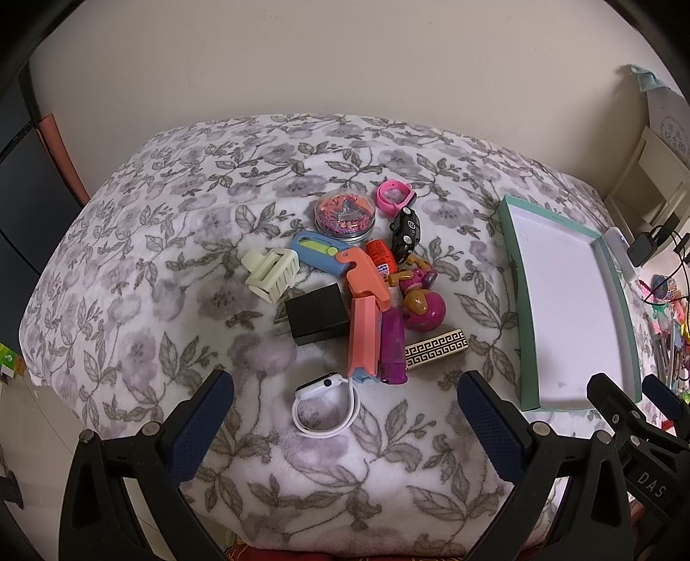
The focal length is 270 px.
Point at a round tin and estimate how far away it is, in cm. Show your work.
Location: (345, 214)
Opposite edges: (314, 214), (374, 214)
Span in the image = 374 - 314 = 60 px
Real span ~ 7.0 cm
Distance = focal length * real span / span in the image = 270 * 7.0 / 60 = 31.5 cm
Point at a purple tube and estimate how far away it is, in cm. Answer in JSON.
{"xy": [393, 345], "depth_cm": 21.5}
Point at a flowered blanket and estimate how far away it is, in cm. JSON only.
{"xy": [172, 241], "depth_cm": 30.9}
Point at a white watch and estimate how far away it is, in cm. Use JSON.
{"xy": [325, 404], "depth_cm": 21.5}
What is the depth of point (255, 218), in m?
0.323
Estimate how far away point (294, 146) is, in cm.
41.8
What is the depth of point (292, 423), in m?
0.205
